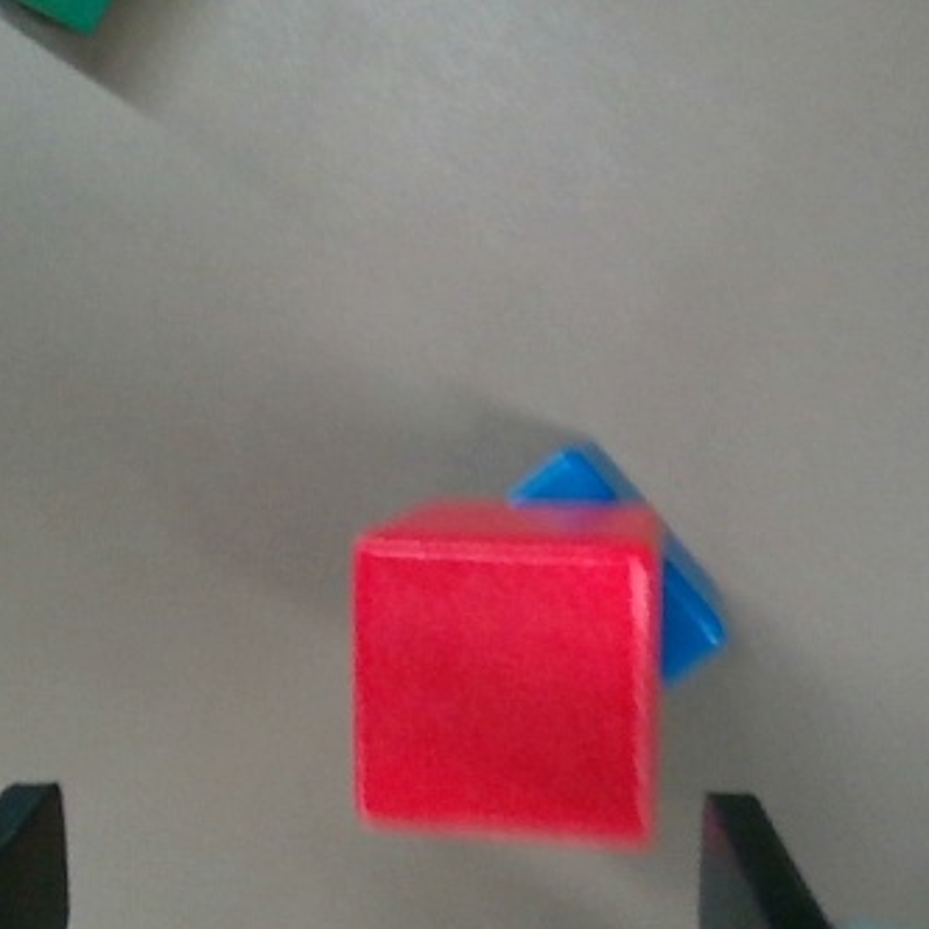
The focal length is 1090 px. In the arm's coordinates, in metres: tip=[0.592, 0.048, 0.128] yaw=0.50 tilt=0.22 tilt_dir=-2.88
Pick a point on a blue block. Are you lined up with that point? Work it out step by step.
Blue block: pixel (580, 474)
Spot straight below the gripper: (427, 766)
Error right in the image ≈ 0.019 m
Error up in the image ≈ 0.042 m
Image right, in the arm's axes = (cos(yaw), sin(yaw)) = (cos(0.50), sin(0.50)) = (0.878, 0.479)
Image up, in the arm's axes = (-sin(yaw), cos(yaw)) = (-0.479, 0.878)
Move = error right × image right + error up × image up = 0.019 × (0.878, 0.479) + 0.042 × (-0.479, 0.878) = (-0.003, 0.046) m
Goal = tip + move = (0.592, 0.048) + (-0.003, 0.046) = (0.589, 0.094) m
Length of the move = √((-0.003)² + 0.046²) = 0.046 m
Lined up (within 0.02 m)? 0.046 ≥ 0.02, so no
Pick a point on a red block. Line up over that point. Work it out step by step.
Red block: pixel (505, 622)
Spot straight below the gripper: (427, 766)
Error right in the image ≈ 0.013 m
Error up in the image ≈ 0.025 m
Image right, in the arm's axes = (cos(yaw), sin(yaw)) = (cos(0.50), sin(0.50)) = (0.878, 0.479)
Image up, in the arm's axes = (-sin(yaw), cos(yaw)) = (-0.479, 0.878)
Move = error right × image right + error up × image up = 0.013 × (0.878, 0.479) + 0.025 × (-0.479, 0.878) = (-0.001, 0.028) m
Goal = tip + move = (0.592, 0.048) + (-0.001, 0.028) = (0.591, 0.076) m
Length of the move = √((-0.001)² + 0.028²) = 0.028 m
Lined up already (within 0.02 m)? 0.028 ≥ 0.02, so no
